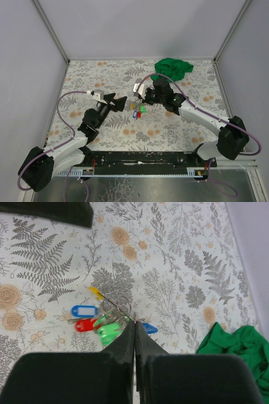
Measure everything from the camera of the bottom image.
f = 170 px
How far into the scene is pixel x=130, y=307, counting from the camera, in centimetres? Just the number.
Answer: 33.9
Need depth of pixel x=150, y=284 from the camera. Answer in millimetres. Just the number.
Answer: 363
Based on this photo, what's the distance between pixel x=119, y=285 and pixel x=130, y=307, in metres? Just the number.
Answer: 0.051
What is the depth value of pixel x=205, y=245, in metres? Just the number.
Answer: 0.442
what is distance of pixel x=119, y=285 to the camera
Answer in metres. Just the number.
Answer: 0.336
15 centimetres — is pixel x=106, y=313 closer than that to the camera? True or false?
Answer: False.
